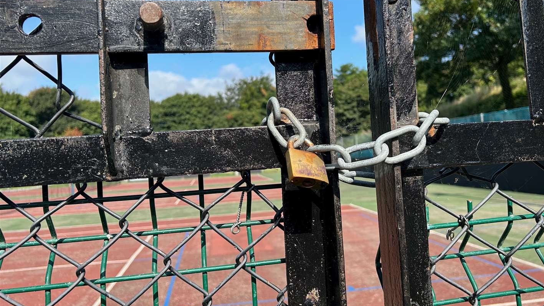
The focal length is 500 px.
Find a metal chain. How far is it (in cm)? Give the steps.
Location: (346, 153)
Endpoints: (271, 134), (422, 149)
Size in pixels = √((422 - 271)² + (149 - 134)²) = 152 px
Real size ≈ 17.6 cm
Depth = focal length × real size / size in pixels = 500 × 17.6 / 152 = 57.9 cm
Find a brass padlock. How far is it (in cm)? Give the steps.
Location: (305, 168)
Endpoints: (286, 149), (324, 187)
Size in pixels = √((324 - 286)² + (187 - 149)²) = 54 px
Real size ≈ 5.9 cm
Depth = focal length × real size / size in pixels = 500 × 5.9 / 54 = 54.6 cm
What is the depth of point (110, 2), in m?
0.590
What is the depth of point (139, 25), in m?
0.594
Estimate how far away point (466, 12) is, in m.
0.767
